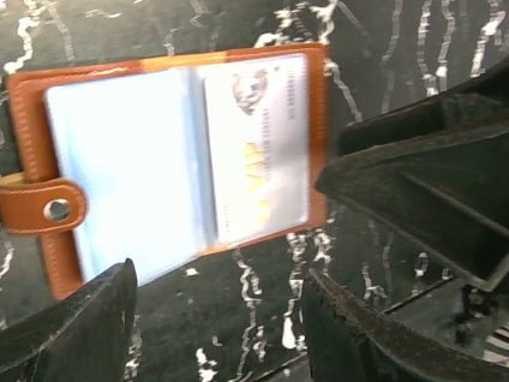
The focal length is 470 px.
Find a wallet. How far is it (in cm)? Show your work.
Pixel: (165, 161)
Endpoints: (153, 58), (175, 267)
Span in pixels = √((175 - 153)² + (267 - 58)²) = 210 px
Real span ≈ 10.3 cm
Distance = focal length · real span / span in pixels = 470 · 10.3 / 210 = 23.1 cm
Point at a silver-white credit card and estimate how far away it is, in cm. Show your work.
Pixel: (258, 123)
Endpoints: (252, 60), (271, 232)
Span in pixels = √((271 - 252)² + (232 - 60)²) = 173 px
Real span ≈ 9.4 cm
Distance = focal length · real span / span in pixels = 470 · 9.4 / 173 = 25.5 cm
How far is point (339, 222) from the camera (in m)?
0.310
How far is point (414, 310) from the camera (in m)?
0.391
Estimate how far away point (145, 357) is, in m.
0.263
